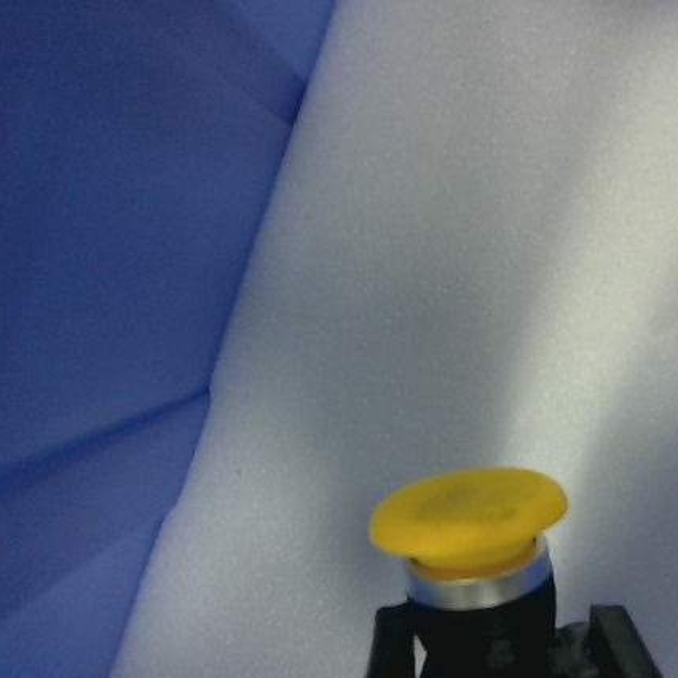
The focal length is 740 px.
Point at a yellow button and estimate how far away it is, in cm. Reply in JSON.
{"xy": [473, 522], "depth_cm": 14.9}
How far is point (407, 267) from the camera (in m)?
0.191
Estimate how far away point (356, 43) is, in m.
0.183
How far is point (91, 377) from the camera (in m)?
0.135
